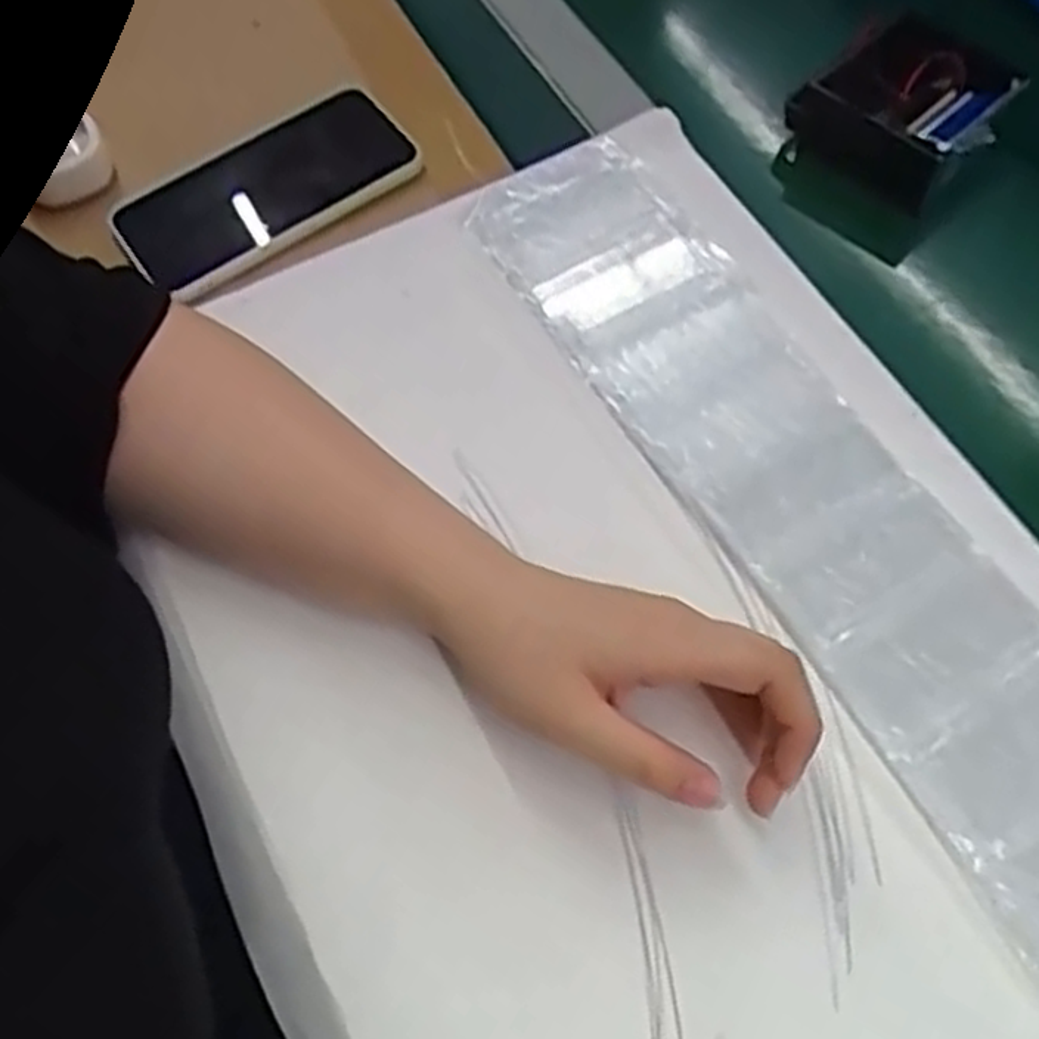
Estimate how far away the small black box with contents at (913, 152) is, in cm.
57.5
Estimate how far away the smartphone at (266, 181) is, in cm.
57.9
